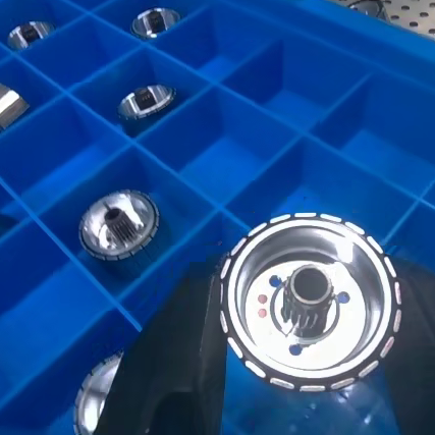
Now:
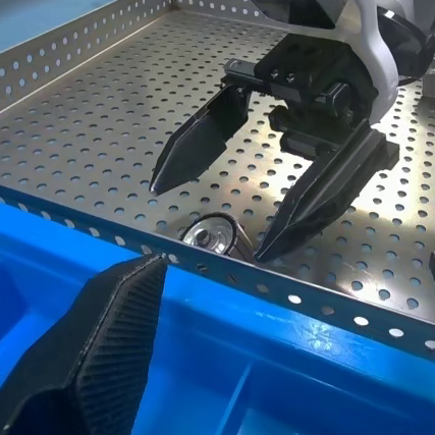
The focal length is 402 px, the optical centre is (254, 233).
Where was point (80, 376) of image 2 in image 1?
on the gripper
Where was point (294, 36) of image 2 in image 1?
out of view
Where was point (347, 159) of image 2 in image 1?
out of view
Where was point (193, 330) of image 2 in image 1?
[336, 45]
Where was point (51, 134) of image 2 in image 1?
out of view
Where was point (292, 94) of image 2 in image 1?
out of view
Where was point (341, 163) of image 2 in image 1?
out of view
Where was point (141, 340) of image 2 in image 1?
on the gripper
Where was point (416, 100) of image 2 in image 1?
out of view
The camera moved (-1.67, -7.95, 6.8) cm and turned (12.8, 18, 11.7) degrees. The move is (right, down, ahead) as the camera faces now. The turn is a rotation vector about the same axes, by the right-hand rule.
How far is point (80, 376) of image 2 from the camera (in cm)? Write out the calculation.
Same point in image 1: it moves with the camera, so can't triangulate
Depth ≈ 6.0 cm
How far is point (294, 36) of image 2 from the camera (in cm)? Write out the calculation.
Same point in image 1: out of view, so can't triangulate
Depth ≈ 19.3 cm
